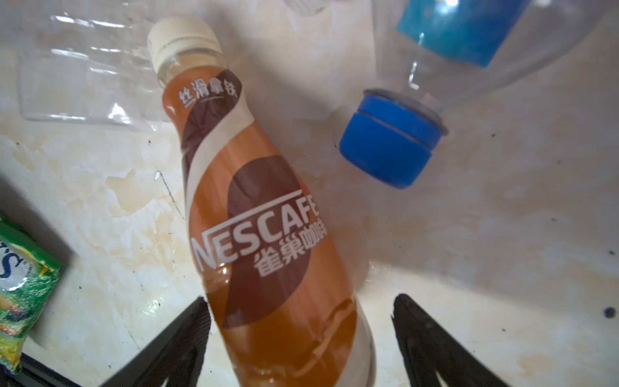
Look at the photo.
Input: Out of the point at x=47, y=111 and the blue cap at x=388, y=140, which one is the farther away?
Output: point at x=47, y=111
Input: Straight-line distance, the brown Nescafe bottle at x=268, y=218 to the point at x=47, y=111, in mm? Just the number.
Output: 211
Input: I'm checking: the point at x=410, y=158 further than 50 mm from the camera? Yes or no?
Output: Yes.
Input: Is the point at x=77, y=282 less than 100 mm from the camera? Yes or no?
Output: No.
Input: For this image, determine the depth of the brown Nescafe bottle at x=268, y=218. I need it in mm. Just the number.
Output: 77
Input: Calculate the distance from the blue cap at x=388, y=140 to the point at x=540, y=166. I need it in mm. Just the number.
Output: 79
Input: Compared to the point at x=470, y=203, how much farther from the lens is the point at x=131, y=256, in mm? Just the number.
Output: 67
